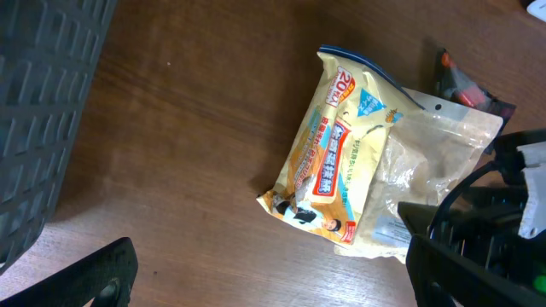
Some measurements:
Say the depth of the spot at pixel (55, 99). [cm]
Roughly 21.3 cm from the viewpoint.
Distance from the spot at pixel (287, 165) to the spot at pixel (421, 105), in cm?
Roughly 18.2 cm.
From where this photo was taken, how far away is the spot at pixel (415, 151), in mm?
Looks like 336 mm.
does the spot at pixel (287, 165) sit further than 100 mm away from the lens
Yes.
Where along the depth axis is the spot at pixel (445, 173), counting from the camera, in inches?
Looks like 13.6 in.
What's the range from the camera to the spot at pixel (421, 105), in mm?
338 mm, roughly.
